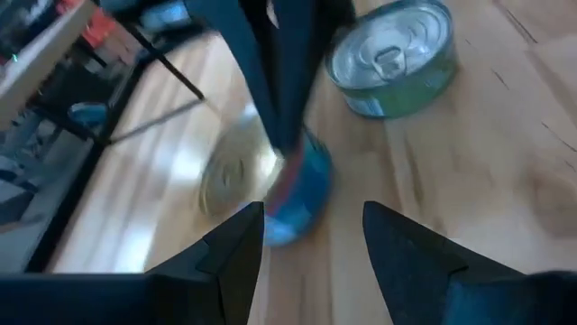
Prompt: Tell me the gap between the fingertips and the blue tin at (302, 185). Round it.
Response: About 5 cm.

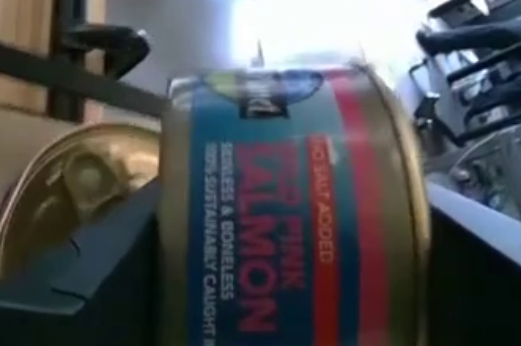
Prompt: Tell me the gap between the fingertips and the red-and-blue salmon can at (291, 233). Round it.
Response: About 3 cm.

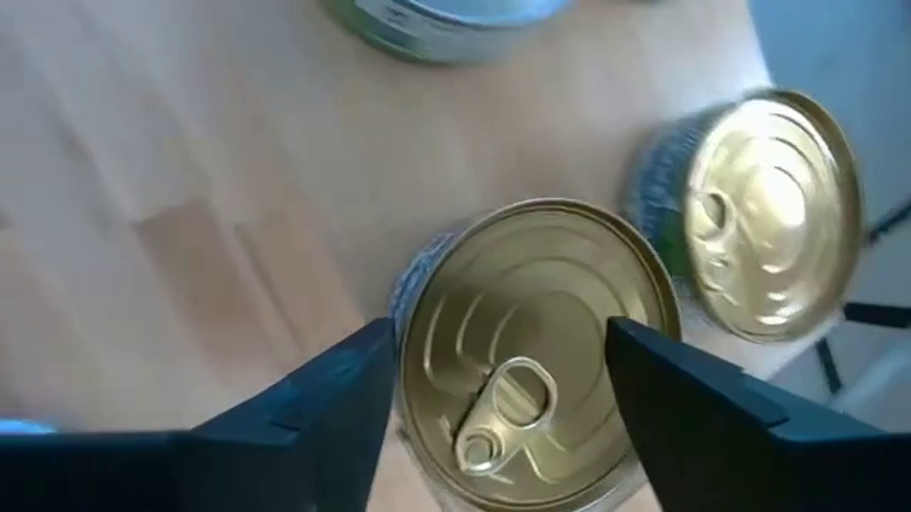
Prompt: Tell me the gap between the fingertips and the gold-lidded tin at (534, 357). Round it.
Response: About 5 cm.

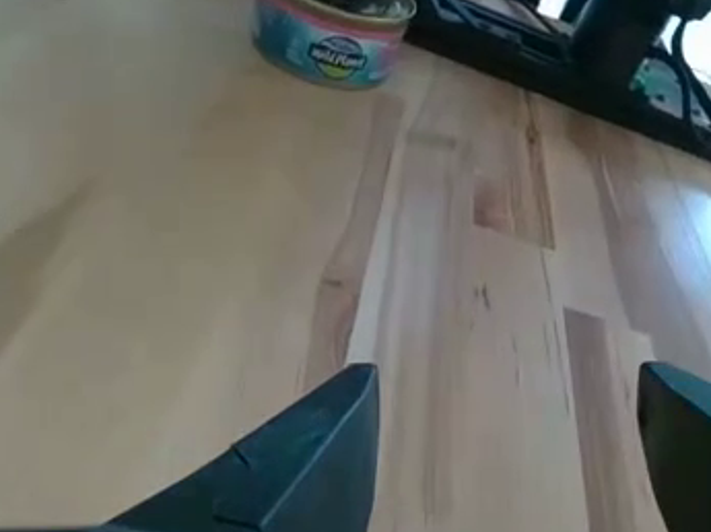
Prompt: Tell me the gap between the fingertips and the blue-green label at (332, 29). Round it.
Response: About 29 cm.

